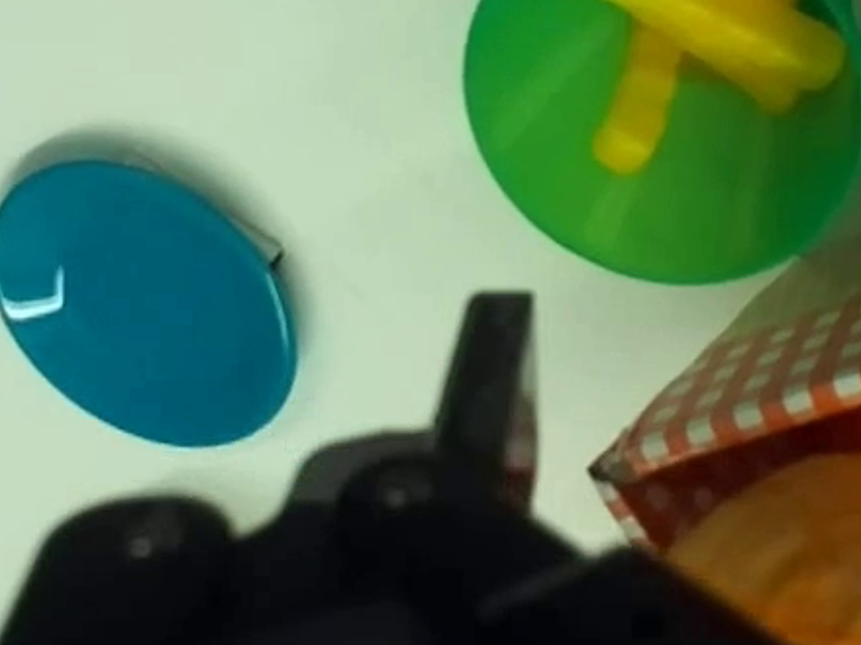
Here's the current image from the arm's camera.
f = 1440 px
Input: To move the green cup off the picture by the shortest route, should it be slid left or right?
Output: right
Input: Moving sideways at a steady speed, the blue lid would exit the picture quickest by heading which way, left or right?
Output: left
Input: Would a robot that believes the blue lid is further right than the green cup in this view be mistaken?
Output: yes
